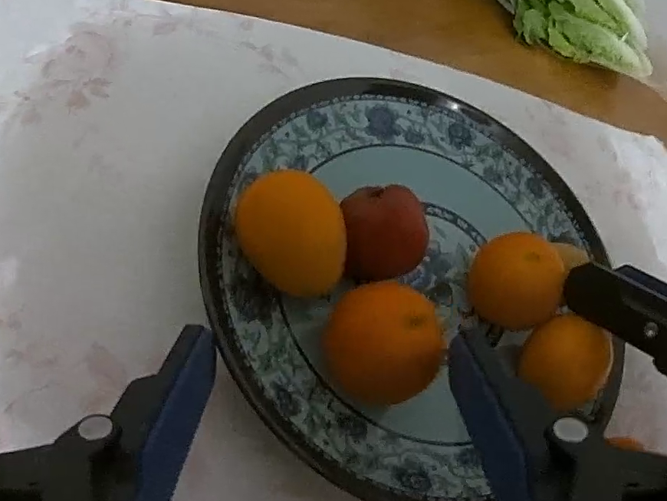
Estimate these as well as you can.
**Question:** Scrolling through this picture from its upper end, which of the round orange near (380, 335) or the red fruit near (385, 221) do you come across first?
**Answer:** the red fruit

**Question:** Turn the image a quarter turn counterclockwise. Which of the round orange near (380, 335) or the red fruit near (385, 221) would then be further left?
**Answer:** the red fruit

